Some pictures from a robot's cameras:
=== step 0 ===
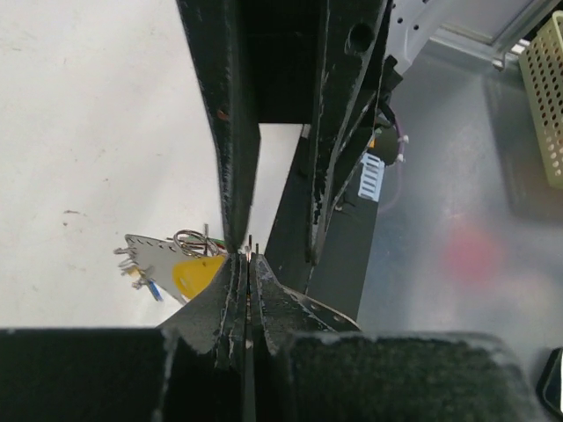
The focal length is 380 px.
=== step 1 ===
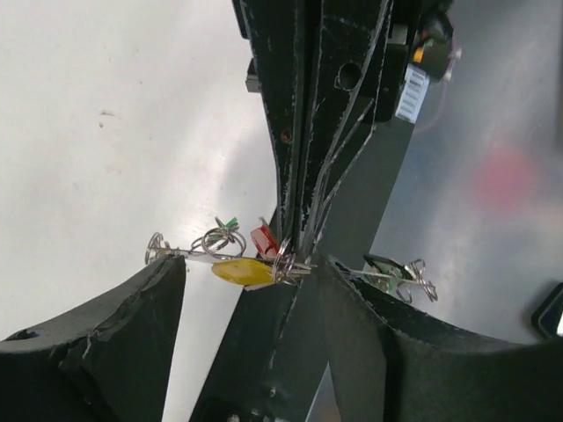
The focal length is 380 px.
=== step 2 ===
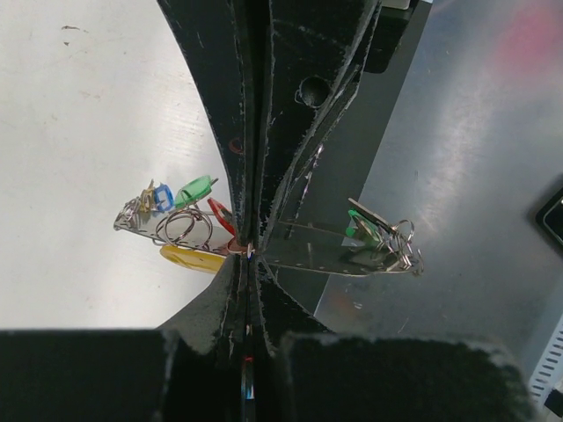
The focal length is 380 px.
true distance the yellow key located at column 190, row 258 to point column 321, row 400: 16.3 cm
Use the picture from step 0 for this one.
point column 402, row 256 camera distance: 50.9 cm
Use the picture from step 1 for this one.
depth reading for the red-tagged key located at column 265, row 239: 18.2 cm
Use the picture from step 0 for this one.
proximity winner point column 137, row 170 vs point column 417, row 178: point column 137, row 170
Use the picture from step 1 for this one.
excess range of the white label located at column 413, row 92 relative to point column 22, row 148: 10.2 cm
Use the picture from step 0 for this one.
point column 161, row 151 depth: 48.5 cm
